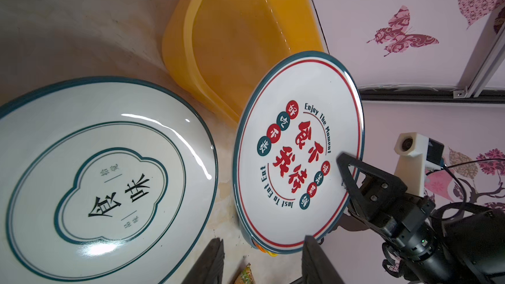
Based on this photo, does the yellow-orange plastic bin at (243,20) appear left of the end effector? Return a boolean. true
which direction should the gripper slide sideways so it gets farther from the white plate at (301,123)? left
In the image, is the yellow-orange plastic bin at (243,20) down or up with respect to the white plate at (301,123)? up
